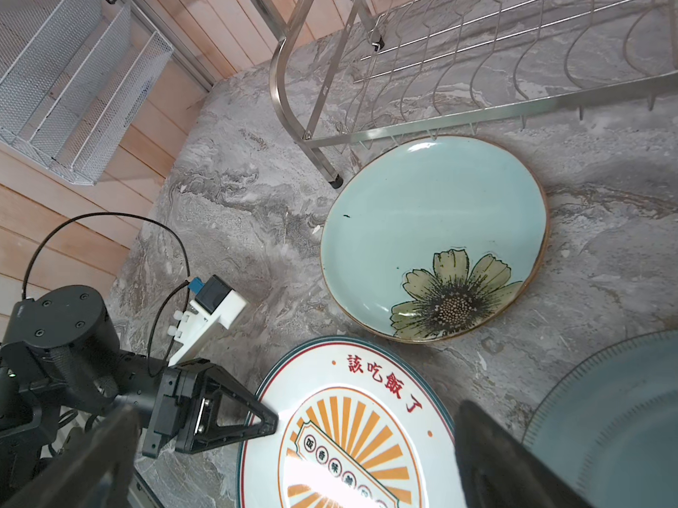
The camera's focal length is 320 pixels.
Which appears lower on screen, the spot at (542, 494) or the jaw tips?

the spot at (542, 494)

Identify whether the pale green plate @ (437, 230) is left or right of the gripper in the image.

right

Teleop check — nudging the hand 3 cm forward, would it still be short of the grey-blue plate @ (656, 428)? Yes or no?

yes

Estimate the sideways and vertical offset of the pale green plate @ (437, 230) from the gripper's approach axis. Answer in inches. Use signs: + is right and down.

(5.1, 1.7)

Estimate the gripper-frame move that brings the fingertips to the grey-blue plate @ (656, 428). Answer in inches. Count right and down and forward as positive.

(7.8, 3.2, 2.2)

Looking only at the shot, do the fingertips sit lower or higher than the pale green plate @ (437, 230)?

lower

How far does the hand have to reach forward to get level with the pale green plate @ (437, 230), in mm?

216

